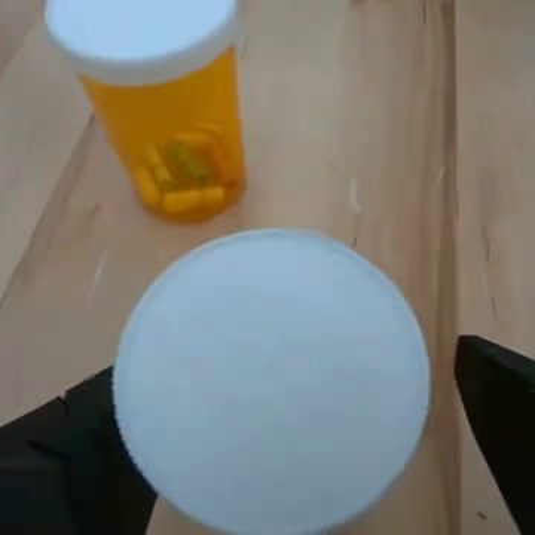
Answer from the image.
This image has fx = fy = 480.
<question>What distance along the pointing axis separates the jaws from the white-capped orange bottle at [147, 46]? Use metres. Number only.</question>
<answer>0.019</answer>
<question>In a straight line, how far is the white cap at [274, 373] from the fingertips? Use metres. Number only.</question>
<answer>0.048</answer>
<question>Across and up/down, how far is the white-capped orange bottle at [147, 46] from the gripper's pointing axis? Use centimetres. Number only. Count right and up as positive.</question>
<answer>(-3.9, 6.5)</answer>
